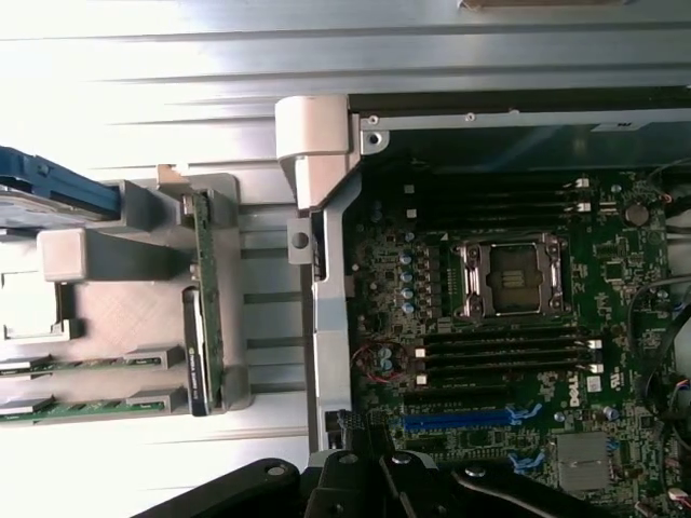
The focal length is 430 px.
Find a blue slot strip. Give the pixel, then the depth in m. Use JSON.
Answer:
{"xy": [463, 416], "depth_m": 0.357}

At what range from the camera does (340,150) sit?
0.214 m

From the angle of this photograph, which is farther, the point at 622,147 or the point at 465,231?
the point at 465,231

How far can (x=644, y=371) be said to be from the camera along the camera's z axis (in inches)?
13.80

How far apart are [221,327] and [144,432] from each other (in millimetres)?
114

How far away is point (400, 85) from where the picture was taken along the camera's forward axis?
0.387 m

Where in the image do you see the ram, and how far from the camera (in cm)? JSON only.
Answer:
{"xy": [81, 409], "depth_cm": 34.8}

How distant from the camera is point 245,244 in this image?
1.248 feet

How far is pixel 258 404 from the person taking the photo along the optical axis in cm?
37.2

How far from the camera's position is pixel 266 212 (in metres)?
0.383

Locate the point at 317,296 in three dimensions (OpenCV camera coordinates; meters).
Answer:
(-0.014, 0.017, 0.225)

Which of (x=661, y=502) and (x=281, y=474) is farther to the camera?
(x=661, y=502)

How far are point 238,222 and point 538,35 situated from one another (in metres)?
0.327

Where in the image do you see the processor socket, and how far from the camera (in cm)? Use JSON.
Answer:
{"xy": [510, 280], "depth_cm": 36.3}

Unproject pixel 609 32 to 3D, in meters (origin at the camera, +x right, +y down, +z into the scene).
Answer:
(0.247, -0.216, 0.392)

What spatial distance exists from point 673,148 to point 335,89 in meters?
0.273

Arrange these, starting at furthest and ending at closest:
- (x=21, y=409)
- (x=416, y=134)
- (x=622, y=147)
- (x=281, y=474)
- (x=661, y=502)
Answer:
(x=661, y=502) → (x=21, y=409) → (x=622, y=147) → (x=416, y=134) → (x=281, y=474)

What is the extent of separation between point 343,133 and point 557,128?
0.138 m

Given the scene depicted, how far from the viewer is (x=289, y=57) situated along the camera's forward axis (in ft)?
1.267

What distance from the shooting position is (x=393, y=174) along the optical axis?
0.350m
